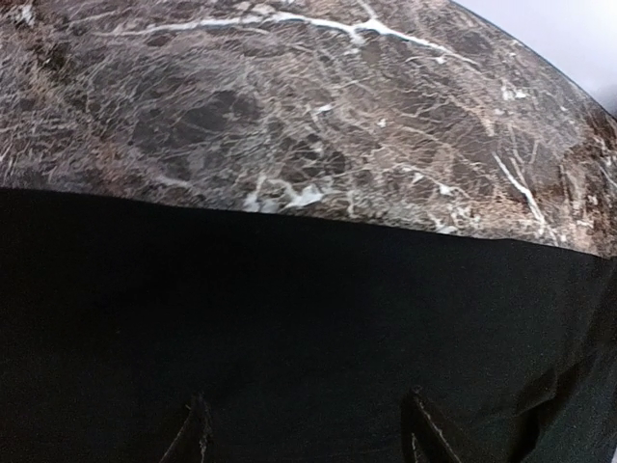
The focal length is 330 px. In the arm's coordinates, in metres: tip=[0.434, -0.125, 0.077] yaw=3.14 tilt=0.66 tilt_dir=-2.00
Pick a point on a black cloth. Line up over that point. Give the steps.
Black cloth: at (303, 323)
Going straight down, the gripper lands at: (268, 366)
Offset right in the image ~ 0.017 m
Offset up in the image ~ 0.021 m
Image right, in the arm's axes = (cos(yaw), sin(yaw)) = (cos(3.14), sin(3.14)) = (-1.000, 0.002)
Image up, in the arm's axes = (-sin(yaw), cos(yaw)) = (-0.002, -1.000)
Move = offset right * image right + offset up * image up = 0.017 * (-1.000, 0.002) + 0.021 * (-0.002, -1.000) = (-0.017, -0.021) m
Target = tip + move = (0.434, -0.125) + (-0.017, -0.021) = (0.417, -0.146) m
Distance to move = sqrt((-0.017)**2 + (-0.021)**2) = 0.027 m
Lined up already (within 0.02 m)? 0.027 >= 0.02, so no
